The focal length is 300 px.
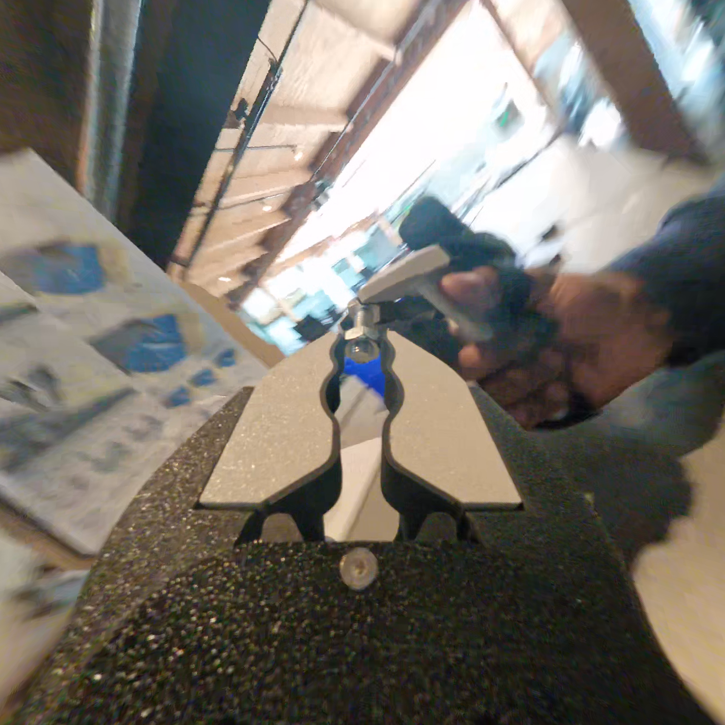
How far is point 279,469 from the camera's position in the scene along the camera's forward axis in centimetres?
6.9

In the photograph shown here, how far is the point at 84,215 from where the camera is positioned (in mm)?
417

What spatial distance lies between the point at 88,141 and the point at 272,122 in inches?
103.60

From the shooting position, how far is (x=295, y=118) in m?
4.29

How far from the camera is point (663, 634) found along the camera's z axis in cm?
12.2

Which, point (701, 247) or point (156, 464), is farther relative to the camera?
point (156, 464)

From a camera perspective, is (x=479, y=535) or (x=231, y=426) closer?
(x=479, y=535)

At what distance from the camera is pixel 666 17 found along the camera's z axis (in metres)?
2.75

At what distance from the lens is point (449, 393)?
3.59 inches

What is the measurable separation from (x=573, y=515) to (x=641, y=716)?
0.093ft

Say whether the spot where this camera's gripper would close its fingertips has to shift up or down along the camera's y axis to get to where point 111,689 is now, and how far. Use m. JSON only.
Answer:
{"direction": "down", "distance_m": 0.052}

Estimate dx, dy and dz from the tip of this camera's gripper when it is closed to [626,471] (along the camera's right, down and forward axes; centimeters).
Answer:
(15.5, 7.5, 3.5)

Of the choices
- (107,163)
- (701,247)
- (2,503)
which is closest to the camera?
(701,247)

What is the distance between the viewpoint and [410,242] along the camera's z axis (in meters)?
0.27

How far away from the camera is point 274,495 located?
64mm

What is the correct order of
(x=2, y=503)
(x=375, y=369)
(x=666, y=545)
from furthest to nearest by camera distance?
(x=375, y=369)
(x=2, y=503)
(x=666, y=545)

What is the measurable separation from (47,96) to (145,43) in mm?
800

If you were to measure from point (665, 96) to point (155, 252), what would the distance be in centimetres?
392.8

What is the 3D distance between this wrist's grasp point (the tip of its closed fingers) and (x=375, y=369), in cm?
34.7

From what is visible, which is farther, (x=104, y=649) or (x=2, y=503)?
(x=2, y=503)

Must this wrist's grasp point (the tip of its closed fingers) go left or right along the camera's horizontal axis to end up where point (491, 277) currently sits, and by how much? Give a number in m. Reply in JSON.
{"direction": "right", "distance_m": 0.067}

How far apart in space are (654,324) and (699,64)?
2.75 m

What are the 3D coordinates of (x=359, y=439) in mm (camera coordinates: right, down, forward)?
(-5, 125, 491)

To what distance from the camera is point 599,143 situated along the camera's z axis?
2965 millimetres

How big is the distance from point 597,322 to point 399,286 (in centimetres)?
11.6

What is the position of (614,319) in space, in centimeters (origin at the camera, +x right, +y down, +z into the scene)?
(14.1, -2.4, 17.1)

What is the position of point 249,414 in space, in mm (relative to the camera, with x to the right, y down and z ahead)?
(-31, 14, 83)
